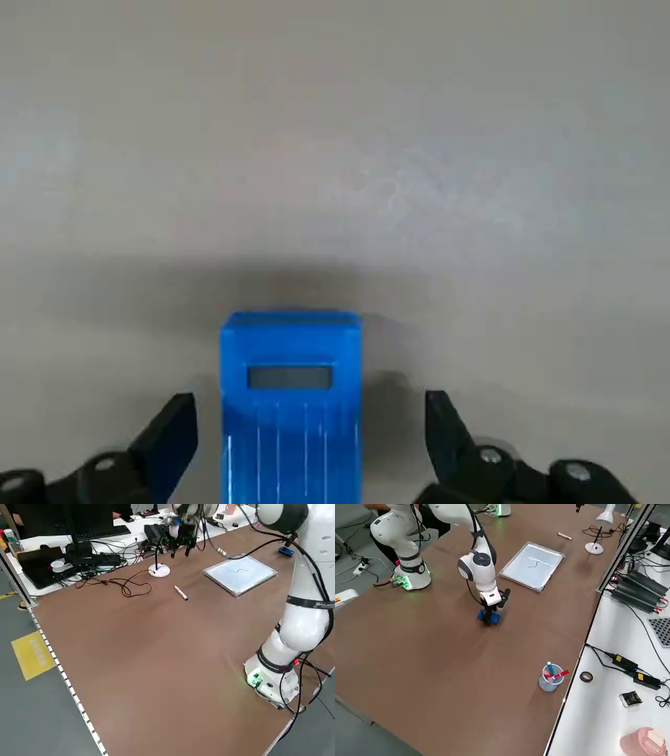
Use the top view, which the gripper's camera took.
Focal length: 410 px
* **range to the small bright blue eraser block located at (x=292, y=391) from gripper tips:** 13mm
